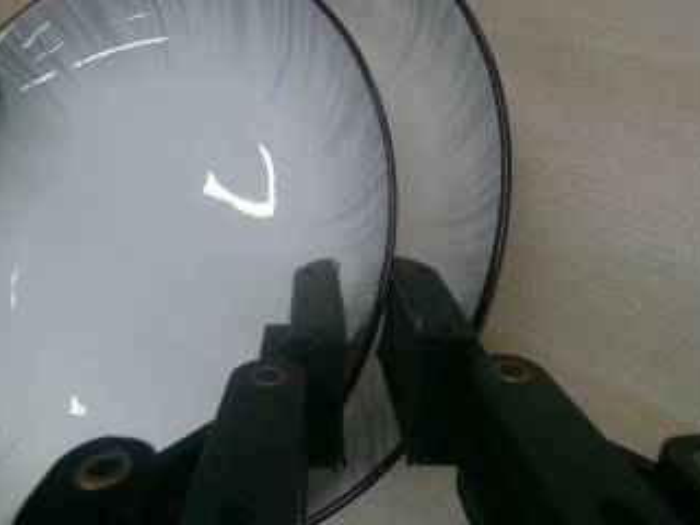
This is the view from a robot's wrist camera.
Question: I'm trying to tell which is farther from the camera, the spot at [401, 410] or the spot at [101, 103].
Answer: the spot at [101, 103]

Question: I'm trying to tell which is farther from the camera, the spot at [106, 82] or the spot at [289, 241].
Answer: the spot at [106, 82]

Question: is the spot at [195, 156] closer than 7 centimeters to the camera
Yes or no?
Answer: no

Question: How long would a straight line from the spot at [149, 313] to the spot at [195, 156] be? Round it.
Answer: approximately 6 centimeters

